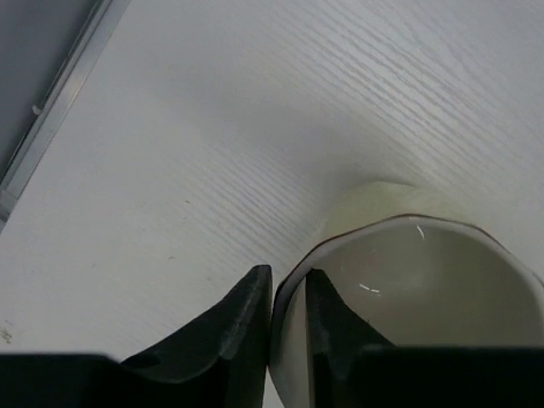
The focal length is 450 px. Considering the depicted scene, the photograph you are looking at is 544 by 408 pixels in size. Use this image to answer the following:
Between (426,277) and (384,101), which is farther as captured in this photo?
(384,101)

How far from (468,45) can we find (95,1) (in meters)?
0.20

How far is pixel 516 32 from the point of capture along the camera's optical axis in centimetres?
20.3

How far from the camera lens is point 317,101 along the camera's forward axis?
8.86 inches

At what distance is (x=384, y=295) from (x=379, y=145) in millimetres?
74

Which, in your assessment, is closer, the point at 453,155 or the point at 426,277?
the point at 426,277

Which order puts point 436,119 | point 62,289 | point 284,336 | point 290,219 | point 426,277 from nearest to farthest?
1. point 284,336
2. point 426,277
3. point 436,119
4. point 290,219
5. point 62,289

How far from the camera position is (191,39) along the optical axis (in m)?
0.23

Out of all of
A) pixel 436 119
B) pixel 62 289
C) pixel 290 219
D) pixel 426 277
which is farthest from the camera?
pixel 62 289

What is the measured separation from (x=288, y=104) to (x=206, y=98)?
0.04 metres

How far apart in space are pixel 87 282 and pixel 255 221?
0.11 m

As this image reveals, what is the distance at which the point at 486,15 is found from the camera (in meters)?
0.20

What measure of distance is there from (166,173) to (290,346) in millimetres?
139

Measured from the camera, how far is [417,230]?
20.2 cm

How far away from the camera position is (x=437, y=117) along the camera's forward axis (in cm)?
21.6

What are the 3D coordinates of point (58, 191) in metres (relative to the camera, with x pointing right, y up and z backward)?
(-0.118, 0.007, -0.258)

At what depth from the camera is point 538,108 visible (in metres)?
0.21

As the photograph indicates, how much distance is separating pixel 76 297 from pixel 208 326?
0.20m

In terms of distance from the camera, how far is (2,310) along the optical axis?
27.8 cm

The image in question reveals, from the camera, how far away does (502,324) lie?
0.483ft

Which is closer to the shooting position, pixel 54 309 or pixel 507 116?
pixel 507 116

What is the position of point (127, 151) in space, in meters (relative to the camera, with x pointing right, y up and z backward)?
(-0.076, 0.027, -0.247)

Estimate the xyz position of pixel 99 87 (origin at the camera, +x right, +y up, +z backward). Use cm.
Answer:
(-8.9, 6.0, -24.4)
